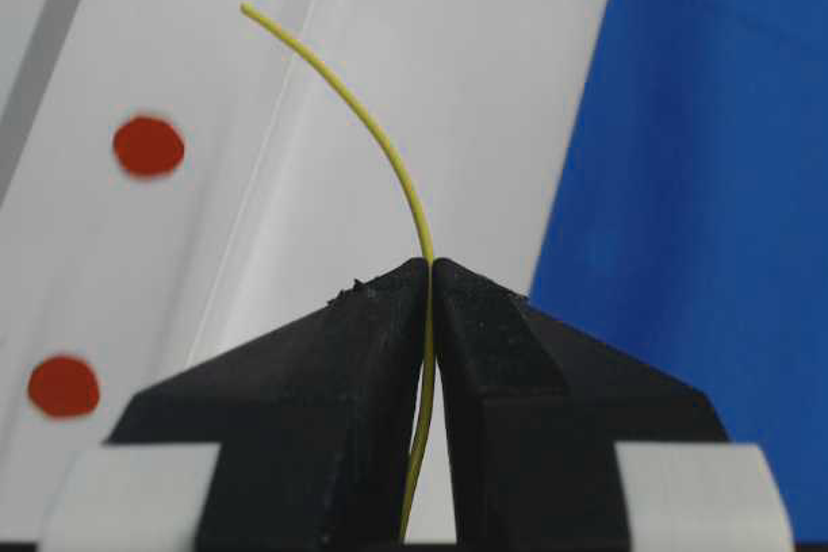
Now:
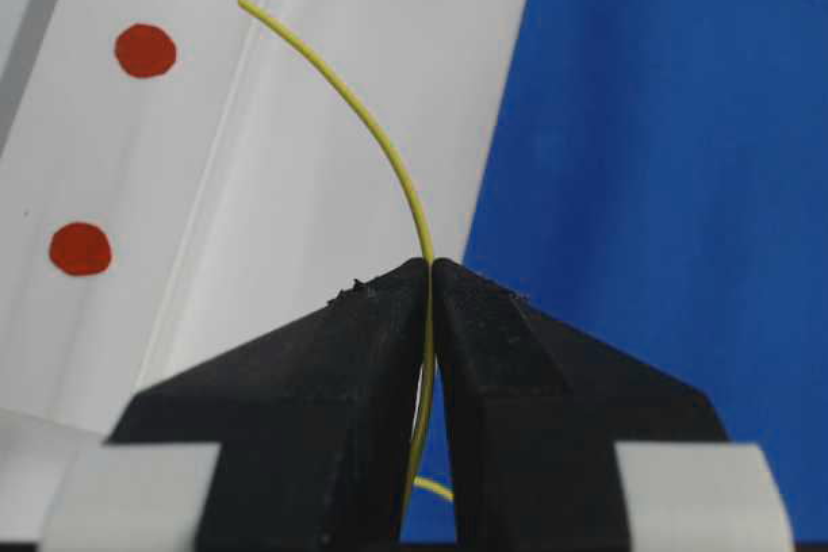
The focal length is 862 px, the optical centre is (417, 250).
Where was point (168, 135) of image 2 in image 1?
[172, 249]
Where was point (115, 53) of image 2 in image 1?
[114, 149]
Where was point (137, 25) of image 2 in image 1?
[139, 117]
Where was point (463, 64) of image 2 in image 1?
[515, 155]
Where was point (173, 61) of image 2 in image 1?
[181, 158]
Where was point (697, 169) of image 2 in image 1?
[774, 277]
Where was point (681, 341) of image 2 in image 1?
hidden
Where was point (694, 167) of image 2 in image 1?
[771, 274]
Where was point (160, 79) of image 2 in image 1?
[165, 178]
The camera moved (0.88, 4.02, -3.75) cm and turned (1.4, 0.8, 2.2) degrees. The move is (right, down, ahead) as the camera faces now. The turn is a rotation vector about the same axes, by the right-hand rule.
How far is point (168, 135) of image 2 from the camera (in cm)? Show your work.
Match in image 1: (172, 249)
Lens distortion: small
Without the rotation = (172, 249) rotated by (-1.4, -0.8, -2.2) degrees = (159, 280)
Parallax in y = 280 − 135 = 145 px
Pixels from centre = 280 − 250 = 30 px
Depth = (focal length × move down − pixels from centre × move ahead) / parallax = (862 × 4.02 − 30 × (-3.75)) / 145 = (3465.24 − (-112.5)) / 145 = 3577.74 / 145 = 24.7 cm
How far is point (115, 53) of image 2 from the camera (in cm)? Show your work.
Match in image 1: (114, 149)
Lens distortion: small
Without the rotation = (114, 149) rotated by (-1.4, -0.8, -2.2) degrees = (98, 182)
Parallax in y = 182 − 53 = 129 px
Pixels from centre = 182 − 250 = -68 px
Depth = (focal length × move down − pixels from centre × move ahead) / parallax = (862 × 4.02 − (-68) × (-3.75)) / 129 = (3465.24 − 255) / 129 = 3210.24 / 129 = 24.9 cm
